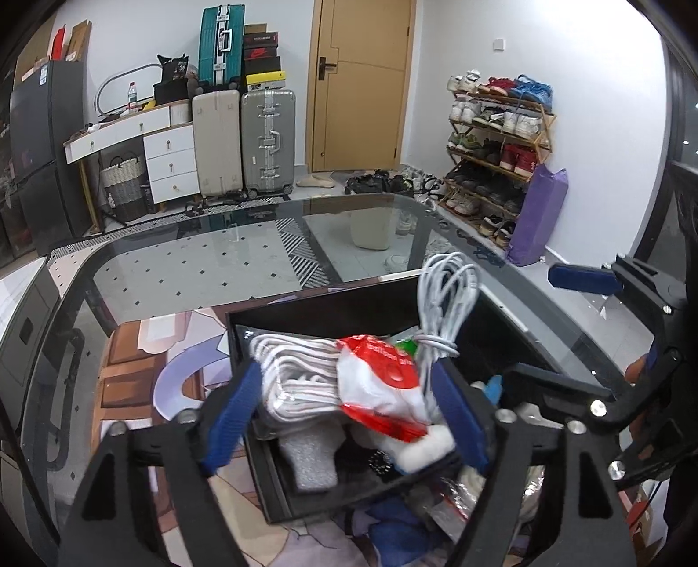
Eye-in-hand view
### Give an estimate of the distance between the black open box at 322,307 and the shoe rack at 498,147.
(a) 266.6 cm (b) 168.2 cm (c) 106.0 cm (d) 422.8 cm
b

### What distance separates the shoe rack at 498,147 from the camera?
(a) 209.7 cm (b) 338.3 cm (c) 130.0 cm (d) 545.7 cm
c

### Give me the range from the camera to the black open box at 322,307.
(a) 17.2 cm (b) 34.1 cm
a

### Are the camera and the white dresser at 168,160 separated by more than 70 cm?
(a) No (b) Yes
b

